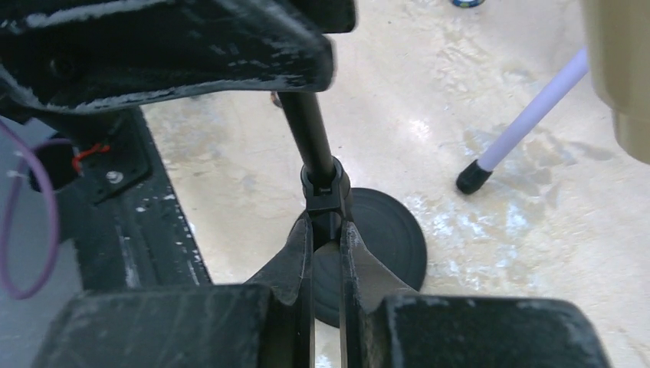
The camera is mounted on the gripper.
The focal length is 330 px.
Estimate the distance between the camera and point (500, 227). Report lengths in centimeters. Round it. Digits only.

26

Estimate the distance between the camera and point (23, 286). Report lengths in centimeters. Round it. Digits only.

32

Estimate the distance between the camera and point (224, 165). Report lengths in centimeters. Round it. Digits only.

34

Estimate the distance between the camera and point (510, 200). Report lengths in centimeters. Round it. Digits only.

27

Estimate the distance between the camera and point (191, 117). Report lengths in centimeters. Round it. Digits only.

38

Estimate the distance between the camera and point (549, 73). Report lengths in centimeters. Round it. Digits only.

31

